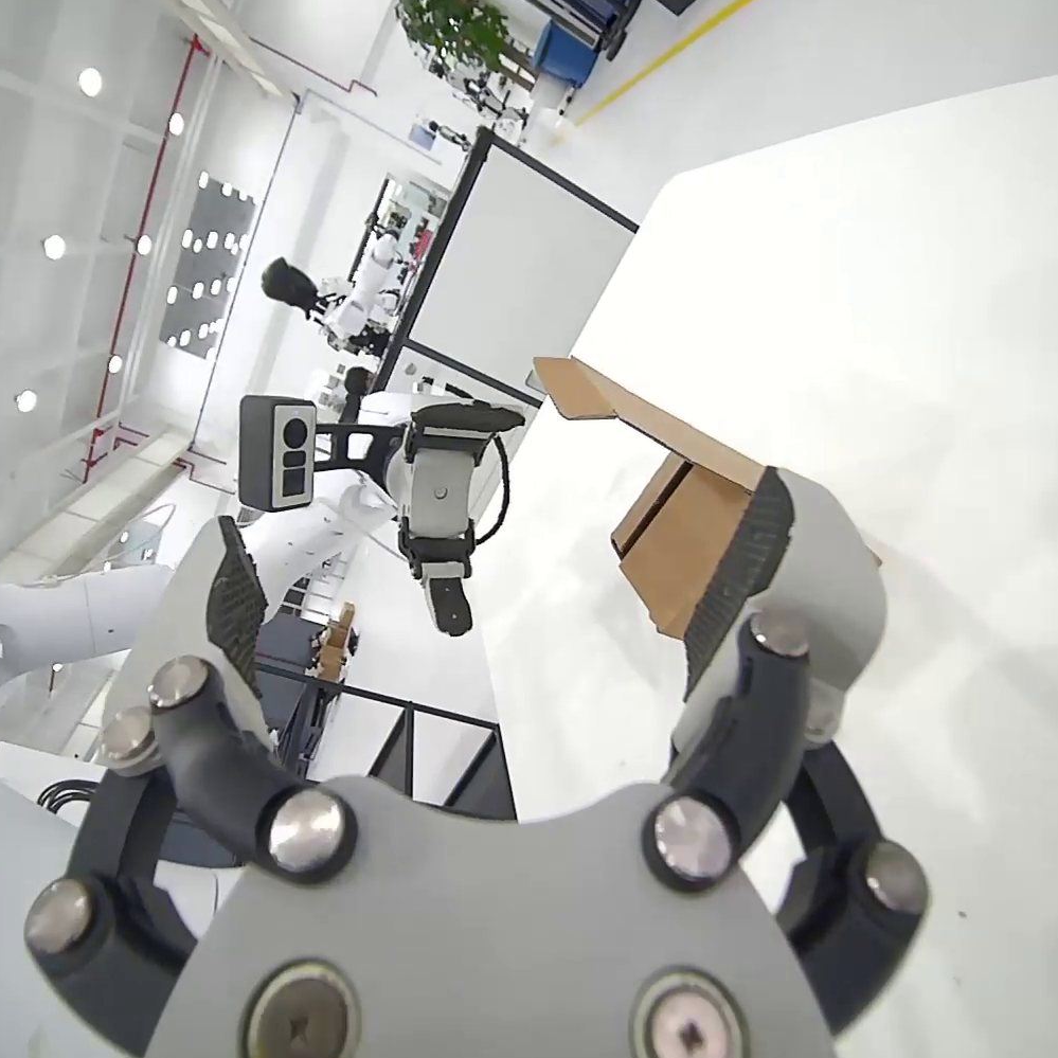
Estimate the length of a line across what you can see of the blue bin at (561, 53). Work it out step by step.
Physical size ≈ 49.0 cm
Edge pixels: (538, 41), (592, 68)
Apparent size = √((592 − 538)² + (68 − 41)²) = 60 px
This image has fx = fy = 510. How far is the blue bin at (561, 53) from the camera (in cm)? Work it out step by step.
Distance from the camera = focal length × physical size / apparent size = 510 × 49.0 / 60 = 416.5 cm
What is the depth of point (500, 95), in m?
4.698
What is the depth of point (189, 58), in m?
4.961
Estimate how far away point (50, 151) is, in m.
4.153
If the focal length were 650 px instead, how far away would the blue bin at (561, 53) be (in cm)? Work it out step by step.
Distance from the camera = focal length × physical size / apparent size = 650 × 49.0 / 60 = 530.8 cm
